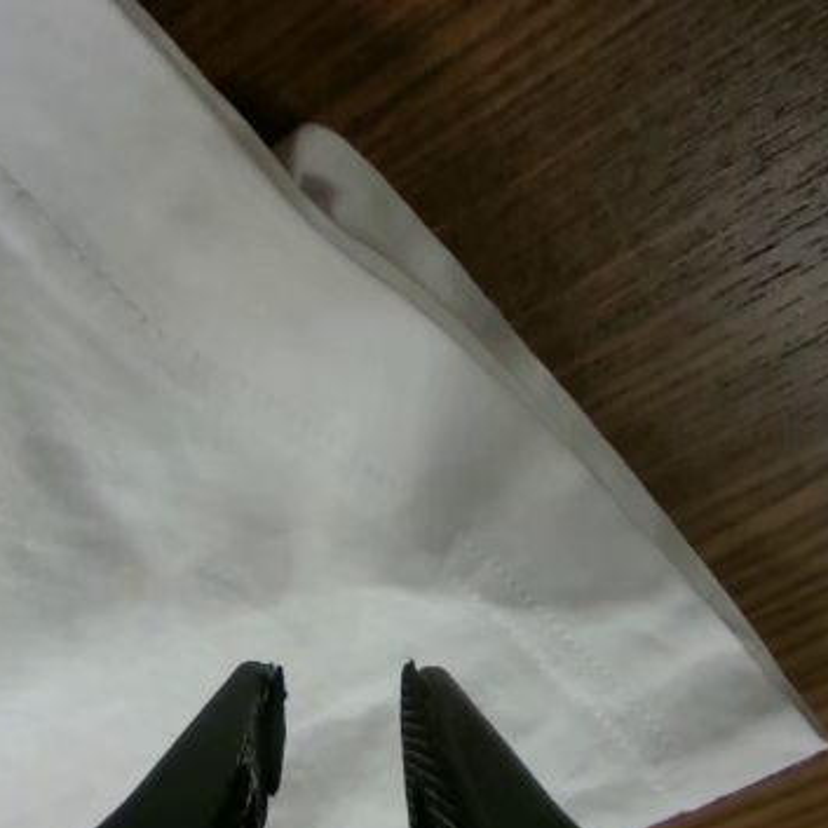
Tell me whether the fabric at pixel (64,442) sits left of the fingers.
Yes

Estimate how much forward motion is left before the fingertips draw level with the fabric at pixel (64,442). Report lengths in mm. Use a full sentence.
The fabric at pixel (64,442) lies ahead of the gripper tips, along the gripper axis, by 22 mm.

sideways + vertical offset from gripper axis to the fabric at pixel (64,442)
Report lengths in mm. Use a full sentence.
To center the fabric at pixel (64,442) on the tool axis, the gripper moves 38 mm left and 25 mm up.

